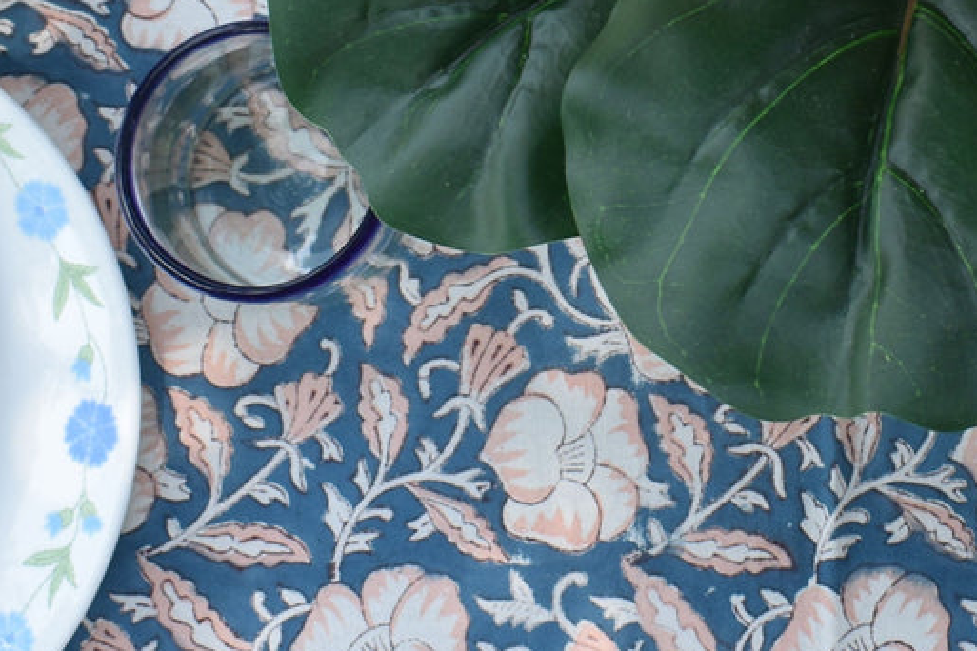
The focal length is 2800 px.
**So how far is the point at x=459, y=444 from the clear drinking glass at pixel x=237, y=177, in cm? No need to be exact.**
11 centimetres

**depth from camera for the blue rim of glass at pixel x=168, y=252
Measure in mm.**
861 millimetres

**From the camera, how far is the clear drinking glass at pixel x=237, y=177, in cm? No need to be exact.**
92 centimetres

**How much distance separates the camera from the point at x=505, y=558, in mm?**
909 millimetres

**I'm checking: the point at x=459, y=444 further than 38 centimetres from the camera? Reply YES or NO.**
YES

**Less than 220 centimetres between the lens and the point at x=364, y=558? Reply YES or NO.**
YES

